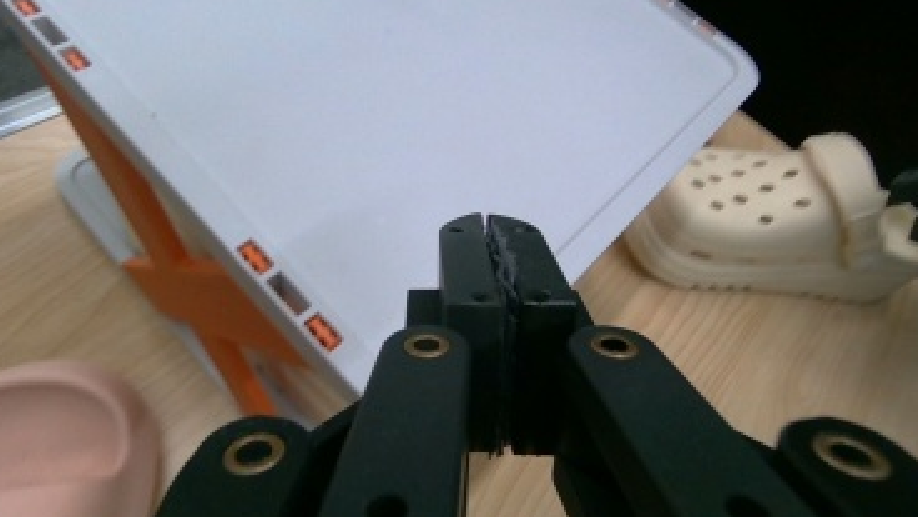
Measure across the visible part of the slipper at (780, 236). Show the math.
Actual size ≈ 10.5 cm
Edge pixels: (776, 291), (788, 152)
Size in the image = √((788 − 776)² + (291 − 152)²) = 140 px
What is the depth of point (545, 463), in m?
0.305
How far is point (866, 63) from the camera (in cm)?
62.9
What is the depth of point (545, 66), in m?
0.213
